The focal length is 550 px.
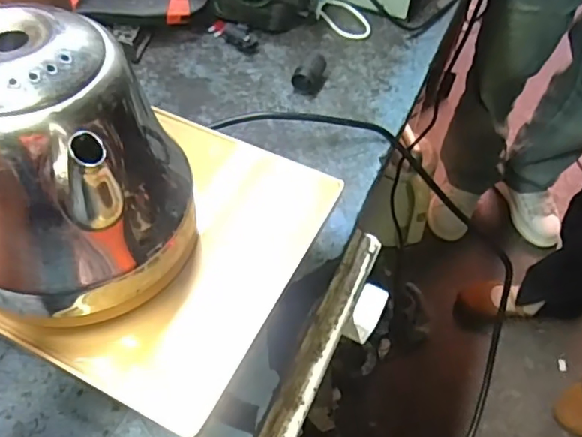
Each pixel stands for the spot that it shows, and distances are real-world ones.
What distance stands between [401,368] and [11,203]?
107.5 centimetres

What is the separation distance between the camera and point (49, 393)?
1.141 feet

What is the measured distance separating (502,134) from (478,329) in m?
0.456

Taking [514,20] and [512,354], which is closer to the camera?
[514,20]

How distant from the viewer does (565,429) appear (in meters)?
1.171

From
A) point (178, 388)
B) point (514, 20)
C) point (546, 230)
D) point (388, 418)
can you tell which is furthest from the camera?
point (546, 230)

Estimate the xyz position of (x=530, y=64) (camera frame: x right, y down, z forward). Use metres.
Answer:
(0.481, -0.309, 1.104)

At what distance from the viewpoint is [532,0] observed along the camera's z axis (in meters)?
0.961

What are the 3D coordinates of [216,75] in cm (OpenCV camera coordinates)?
(-7.5, -14.3, 55.1)

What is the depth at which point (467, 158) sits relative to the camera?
4.510 ft

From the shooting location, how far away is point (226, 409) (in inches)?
13.62

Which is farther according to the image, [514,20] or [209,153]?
[514,20]

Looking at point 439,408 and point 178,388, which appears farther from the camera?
point 439,408

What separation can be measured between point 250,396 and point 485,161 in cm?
116.1

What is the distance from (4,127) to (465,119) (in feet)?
3.896

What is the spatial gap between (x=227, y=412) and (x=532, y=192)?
132.6cm

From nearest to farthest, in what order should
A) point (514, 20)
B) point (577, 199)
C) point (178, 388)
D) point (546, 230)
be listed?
point (178, 388), point (514, 20), point (577, 199), point (546, 230)

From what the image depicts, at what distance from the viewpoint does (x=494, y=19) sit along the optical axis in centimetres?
103.8

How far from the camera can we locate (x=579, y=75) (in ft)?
3.721

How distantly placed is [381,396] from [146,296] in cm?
94.7

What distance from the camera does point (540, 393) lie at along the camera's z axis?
1.206m

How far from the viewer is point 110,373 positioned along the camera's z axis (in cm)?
30.4

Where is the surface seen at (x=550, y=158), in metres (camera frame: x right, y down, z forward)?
(0.645, -0.148, 1.366)
